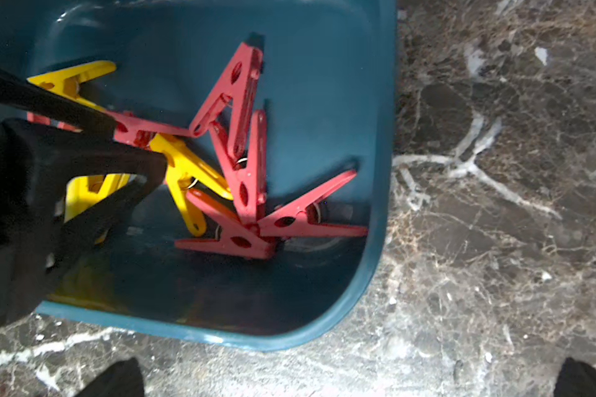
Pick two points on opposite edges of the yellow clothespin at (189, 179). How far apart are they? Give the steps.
Real size ≈ 2.6 cm
Endpoints: (168, 190), (212, 168)
Size in pixels = √((212 - 168)² + (190 - 168)²) = 49 px
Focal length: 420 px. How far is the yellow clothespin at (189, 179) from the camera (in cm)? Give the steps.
Depth = focal length × real size / size in pixels = 420 × 2.6 / 49 = 22.3 cm
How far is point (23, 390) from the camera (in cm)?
26.1
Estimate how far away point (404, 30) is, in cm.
21.5
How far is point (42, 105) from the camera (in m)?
0.177
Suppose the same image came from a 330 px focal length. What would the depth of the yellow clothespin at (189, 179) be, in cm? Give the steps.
Depth = focal length × real size / size in pixels = 330 × 2.6 / 49 = 17.5 cm
